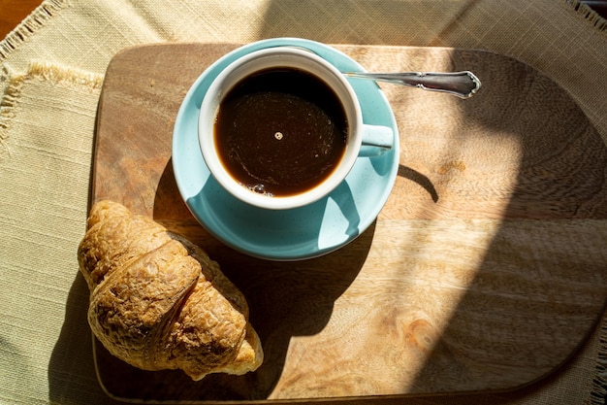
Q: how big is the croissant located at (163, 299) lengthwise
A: 13.3 cm
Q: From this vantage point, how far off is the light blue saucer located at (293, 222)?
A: 54.1 cm
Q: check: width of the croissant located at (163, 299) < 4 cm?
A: Nope
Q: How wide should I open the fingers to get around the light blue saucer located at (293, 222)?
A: 14.7 cm
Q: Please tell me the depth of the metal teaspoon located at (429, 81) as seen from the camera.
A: 55.9 cm
